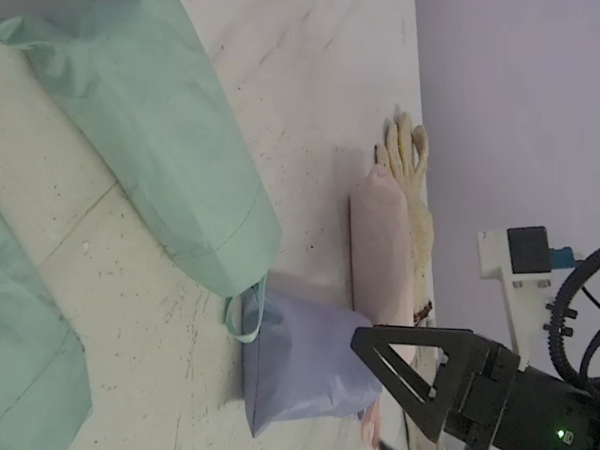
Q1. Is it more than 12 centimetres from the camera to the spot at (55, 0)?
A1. yes

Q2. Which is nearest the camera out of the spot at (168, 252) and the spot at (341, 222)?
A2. The spot at (168, 252) is in front.

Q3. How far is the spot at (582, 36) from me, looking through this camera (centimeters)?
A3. That's 65.4 centimetres.

